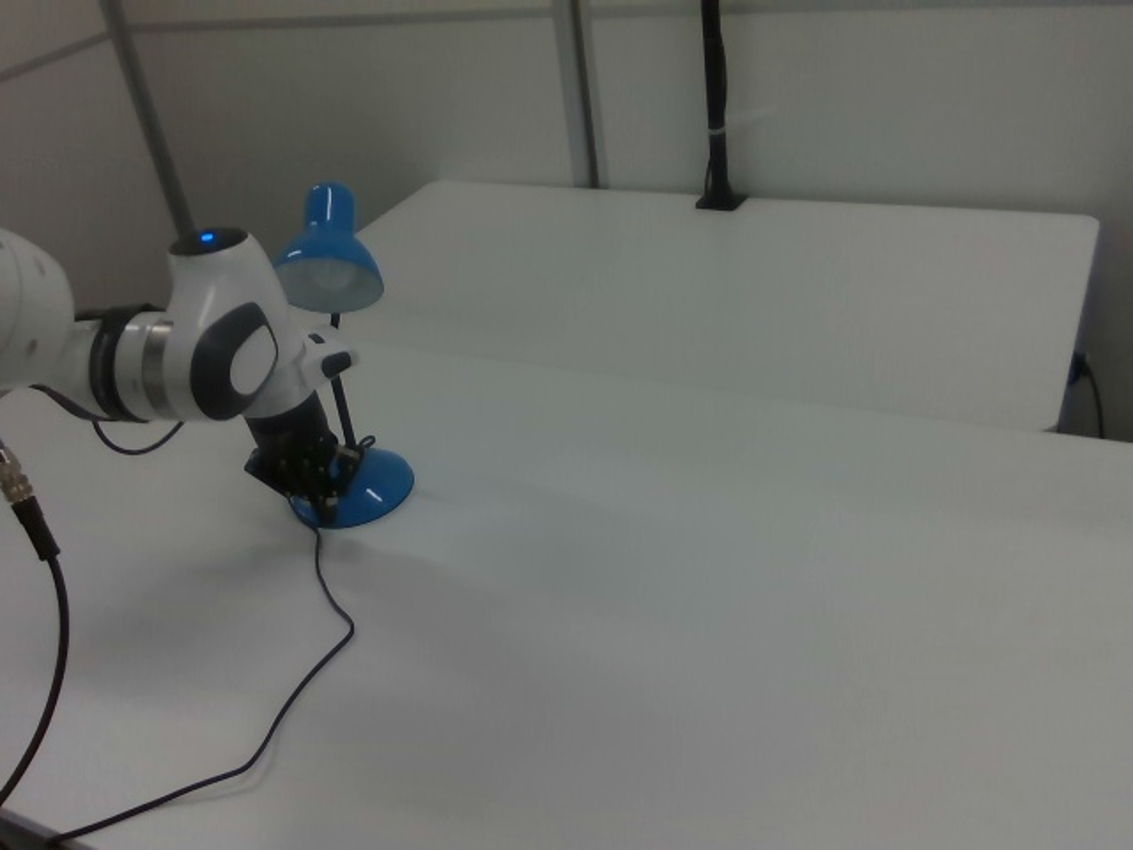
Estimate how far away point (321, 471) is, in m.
1.123
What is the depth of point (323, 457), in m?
1.108
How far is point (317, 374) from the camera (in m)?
1.049
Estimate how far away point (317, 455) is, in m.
1.107
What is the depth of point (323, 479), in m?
1.130
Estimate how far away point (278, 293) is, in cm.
99.5
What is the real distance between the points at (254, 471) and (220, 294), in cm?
26.6
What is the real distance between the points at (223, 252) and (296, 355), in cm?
13.0
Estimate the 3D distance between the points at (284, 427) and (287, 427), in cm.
0.3
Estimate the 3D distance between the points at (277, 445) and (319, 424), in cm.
4.7
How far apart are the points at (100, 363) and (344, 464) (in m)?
0.279
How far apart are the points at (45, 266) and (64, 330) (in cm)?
4.4
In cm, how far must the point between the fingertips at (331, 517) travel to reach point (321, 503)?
2.4
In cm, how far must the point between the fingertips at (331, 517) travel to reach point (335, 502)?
3.4
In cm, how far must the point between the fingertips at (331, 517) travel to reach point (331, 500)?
3.8
